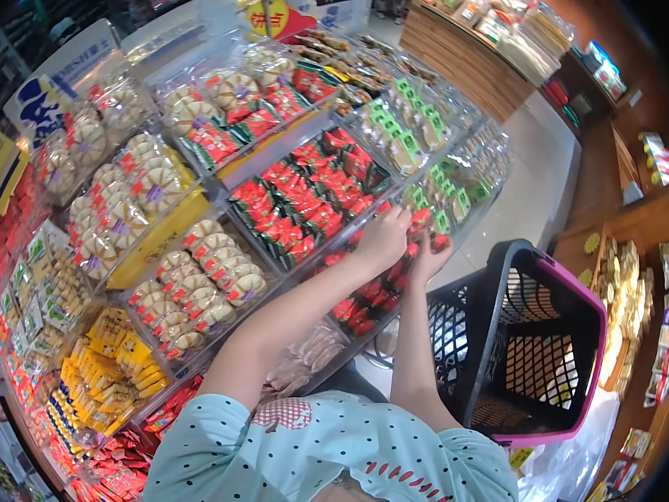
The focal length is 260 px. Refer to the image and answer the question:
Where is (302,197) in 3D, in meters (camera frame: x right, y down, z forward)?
(-0.059, -0.101, 0.477)

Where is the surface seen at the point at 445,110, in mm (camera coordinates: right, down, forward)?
(289, -362, 549)

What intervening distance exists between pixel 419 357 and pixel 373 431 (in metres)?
0.19

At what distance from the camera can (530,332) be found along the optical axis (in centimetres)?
71.9

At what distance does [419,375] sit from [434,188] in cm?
51.0

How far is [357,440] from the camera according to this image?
21.6cm

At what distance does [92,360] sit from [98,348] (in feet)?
0.10

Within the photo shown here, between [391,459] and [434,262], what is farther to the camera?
[434,262]

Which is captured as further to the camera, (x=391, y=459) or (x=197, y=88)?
(x=197, y=88)

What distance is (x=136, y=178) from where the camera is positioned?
0.33 metres

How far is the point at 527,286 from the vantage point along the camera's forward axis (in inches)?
19.28

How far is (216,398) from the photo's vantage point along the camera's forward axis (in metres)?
0.22

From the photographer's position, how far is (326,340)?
1.722ft

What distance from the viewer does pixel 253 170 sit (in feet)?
1.55

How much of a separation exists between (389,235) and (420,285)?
14.2 centimetres

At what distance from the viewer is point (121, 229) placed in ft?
1.07

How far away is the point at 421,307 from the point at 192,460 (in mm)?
413

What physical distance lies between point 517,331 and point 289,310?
892 millimetres

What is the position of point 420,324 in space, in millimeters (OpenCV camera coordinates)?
(151, 126, 421)

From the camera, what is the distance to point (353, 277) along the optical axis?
37.3 centimetres
